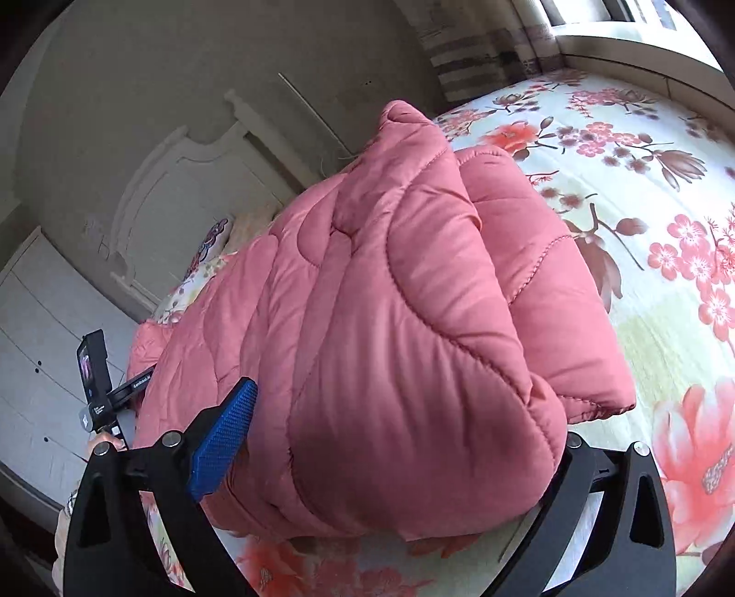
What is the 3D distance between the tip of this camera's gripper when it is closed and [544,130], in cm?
26.5

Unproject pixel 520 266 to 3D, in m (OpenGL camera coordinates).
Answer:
(0.052, 0.013, -0.090)

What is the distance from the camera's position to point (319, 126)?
3.020ft

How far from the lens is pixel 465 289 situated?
0.071 m

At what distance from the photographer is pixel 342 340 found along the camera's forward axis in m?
0.084

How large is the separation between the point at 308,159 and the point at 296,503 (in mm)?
1148

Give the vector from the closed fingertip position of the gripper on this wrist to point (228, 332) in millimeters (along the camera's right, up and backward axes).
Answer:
(-80, 20, -14)

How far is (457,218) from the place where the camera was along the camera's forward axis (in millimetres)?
84

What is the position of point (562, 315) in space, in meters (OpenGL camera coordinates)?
(0.063, -0.004, -0.079)

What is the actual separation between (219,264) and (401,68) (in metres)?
0.895

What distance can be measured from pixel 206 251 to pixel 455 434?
1095 millimetres

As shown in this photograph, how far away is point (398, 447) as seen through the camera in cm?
6.6

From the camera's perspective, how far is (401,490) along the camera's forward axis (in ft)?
0.215

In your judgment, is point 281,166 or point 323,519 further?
point 281,166

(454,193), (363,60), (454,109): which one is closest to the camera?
(454,193)

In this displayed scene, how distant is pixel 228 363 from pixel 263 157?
109.4 centimetres

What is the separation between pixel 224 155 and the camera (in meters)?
0.937

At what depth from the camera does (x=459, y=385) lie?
2.41 inches

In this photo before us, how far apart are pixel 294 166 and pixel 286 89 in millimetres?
323

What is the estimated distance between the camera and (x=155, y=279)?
1.349 metres

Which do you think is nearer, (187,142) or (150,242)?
(187,142)

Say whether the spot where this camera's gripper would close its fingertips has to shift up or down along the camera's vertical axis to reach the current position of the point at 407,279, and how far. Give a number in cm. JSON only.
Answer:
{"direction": "up", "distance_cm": 4.3}

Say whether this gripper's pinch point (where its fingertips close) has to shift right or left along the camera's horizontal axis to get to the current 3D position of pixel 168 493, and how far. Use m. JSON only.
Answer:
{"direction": "left", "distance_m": 0.050}

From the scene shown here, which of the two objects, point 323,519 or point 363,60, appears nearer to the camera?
point 323,519

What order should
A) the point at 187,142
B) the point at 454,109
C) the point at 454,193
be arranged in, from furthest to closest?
the point at 187,142
the point at 454,109
the point at 454,193

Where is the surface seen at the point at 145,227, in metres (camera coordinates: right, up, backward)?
(-1.170, 0.390, -1.101)

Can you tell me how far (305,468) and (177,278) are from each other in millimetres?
1689
